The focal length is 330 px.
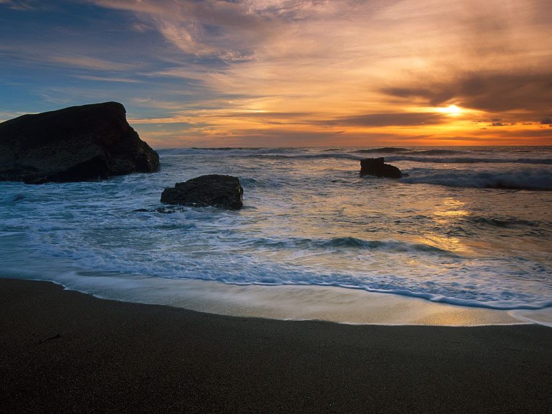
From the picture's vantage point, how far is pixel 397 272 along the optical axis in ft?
11.6

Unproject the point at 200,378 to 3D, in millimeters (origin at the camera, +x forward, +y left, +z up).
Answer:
(1683, 385, -875)

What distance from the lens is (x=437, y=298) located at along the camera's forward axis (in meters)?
2.87

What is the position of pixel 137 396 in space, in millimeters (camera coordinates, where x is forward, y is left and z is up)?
(1555, 652, -893)

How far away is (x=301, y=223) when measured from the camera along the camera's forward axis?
595 centimetres

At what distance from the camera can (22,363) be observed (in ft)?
5.93

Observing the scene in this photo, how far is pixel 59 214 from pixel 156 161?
9.65m

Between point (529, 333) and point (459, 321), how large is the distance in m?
0.42

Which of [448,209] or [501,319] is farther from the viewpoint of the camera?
[448,209]

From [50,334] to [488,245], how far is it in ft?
16.8

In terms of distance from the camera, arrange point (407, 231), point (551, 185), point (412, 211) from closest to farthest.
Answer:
point (407, 231), point (412, 211), point (551, 185)

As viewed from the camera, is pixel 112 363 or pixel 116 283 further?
pixel 116 283

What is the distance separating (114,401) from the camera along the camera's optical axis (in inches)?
60.0

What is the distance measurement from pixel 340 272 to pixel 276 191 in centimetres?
712

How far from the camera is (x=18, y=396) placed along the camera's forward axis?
1548mm

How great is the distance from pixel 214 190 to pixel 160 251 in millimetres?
3686

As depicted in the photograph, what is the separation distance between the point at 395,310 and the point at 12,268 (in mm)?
3935

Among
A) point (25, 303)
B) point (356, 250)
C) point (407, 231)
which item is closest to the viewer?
point (25, 303)

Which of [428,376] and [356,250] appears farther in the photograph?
[356,250]

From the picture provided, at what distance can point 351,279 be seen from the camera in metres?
3.35

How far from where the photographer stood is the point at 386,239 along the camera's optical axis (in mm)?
4824

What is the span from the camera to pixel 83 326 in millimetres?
2285

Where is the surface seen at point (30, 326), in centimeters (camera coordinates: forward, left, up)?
(226, 168, -82)
